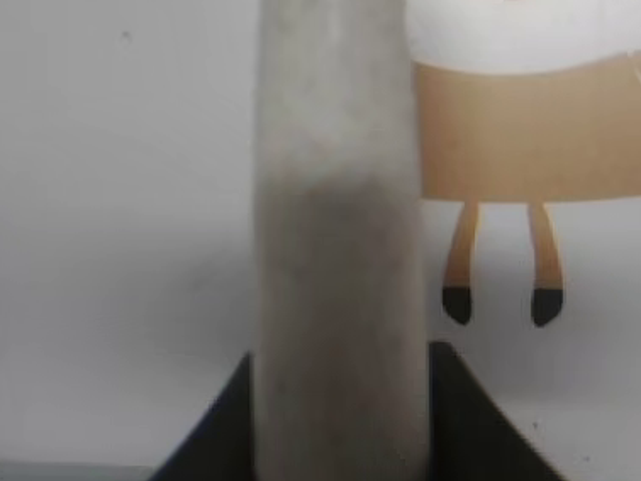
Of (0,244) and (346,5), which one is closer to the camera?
(346,5)

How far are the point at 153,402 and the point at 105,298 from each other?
0.02 metres

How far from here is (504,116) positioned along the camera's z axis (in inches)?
5.60

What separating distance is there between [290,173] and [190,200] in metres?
0.08

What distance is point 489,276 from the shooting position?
0.480ft

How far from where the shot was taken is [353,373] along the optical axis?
8.1cm

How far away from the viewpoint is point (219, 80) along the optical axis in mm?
153

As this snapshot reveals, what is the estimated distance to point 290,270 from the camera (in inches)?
3.17

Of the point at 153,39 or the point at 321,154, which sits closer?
the point at 321,154

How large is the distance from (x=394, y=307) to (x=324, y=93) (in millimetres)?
22

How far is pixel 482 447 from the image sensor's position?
89 mm

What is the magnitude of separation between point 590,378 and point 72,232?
101mm

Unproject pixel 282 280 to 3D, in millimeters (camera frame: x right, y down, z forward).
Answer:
(-4, 4, 81)

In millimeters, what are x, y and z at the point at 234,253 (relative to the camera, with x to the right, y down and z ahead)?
(-16, 2, 157)

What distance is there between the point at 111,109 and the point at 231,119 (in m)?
0.02

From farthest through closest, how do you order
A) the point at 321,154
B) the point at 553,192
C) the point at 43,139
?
1. the point at 43,139
2. the point at 553,192
3. the point at 321,154

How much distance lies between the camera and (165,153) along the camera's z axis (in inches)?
6.21

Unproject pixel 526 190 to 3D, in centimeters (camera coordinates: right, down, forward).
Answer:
(3.6, -0.9, 14.3)

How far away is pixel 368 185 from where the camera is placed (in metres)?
0.08

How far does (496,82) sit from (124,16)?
0.227ft

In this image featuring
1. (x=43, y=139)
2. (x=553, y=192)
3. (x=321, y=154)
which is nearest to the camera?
(x=321, y=154)

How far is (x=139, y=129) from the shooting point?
0.16 metres

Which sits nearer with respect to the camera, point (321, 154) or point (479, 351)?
point (321, 154)
